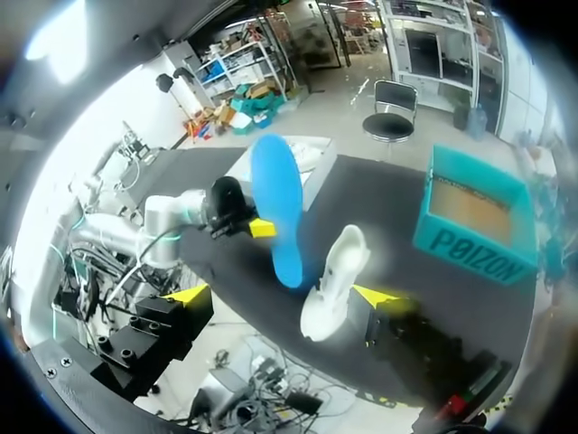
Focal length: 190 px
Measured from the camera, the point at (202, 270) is 66.1 centimeters away.
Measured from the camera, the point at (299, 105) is 294.0 centimeters away.
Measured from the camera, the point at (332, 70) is 373.5 centimeters away.
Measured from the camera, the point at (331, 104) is 260.9 centimeters away.
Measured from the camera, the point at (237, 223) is 34.5 centimeters away.
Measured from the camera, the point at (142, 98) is 273.6 centimeters away.
